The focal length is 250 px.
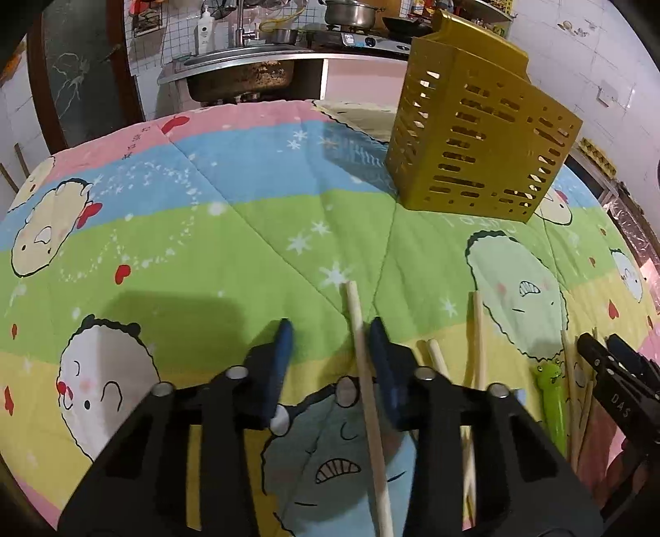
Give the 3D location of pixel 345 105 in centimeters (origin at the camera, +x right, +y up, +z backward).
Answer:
(2.0, 19.9, -27.9)

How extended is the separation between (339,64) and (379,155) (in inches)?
35.78

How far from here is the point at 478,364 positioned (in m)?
0.12

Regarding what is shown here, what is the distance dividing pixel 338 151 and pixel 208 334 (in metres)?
0.19

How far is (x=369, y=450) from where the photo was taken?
0.09 m

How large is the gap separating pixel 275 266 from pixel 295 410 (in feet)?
0.26

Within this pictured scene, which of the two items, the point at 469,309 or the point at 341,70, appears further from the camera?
the point at 341,70

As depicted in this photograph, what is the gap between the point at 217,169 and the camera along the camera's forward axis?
0.19m

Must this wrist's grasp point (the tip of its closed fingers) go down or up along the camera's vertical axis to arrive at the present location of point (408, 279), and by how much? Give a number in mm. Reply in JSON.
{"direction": "up", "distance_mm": 25}

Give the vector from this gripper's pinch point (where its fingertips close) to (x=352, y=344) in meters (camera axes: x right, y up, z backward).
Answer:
(0.012, -0.006, 0.008)

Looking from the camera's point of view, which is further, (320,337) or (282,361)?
(320,337)

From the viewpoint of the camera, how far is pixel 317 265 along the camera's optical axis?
148 millimetres

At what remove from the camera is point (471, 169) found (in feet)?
0.53

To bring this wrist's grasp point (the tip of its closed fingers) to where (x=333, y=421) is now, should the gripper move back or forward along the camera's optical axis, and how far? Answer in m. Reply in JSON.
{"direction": "back", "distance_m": 0.032}

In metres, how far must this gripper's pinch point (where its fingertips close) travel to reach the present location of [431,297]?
0.06

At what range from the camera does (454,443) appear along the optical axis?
1.83 inches

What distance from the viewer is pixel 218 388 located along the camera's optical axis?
6.8cm

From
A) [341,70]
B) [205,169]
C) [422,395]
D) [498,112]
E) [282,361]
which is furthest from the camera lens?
[341,70]

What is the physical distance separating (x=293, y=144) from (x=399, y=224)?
0.13m

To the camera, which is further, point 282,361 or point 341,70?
point 341,70

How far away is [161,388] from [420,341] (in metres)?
0.12

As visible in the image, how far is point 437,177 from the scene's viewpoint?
16.9 centimetres

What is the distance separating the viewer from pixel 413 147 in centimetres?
16.7

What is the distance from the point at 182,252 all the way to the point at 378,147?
20.3 centimetres

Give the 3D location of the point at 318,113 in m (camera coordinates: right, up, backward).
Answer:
(-0.013, 0.171, -0.257)

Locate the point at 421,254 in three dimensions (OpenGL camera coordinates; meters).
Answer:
(0.059, 0.006, -0.159)

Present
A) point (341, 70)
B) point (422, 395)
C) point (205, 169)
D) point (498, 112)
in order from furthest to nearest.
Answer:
point (341, 70) > point (205, 169) > point (498, 112) > point (422, 395)
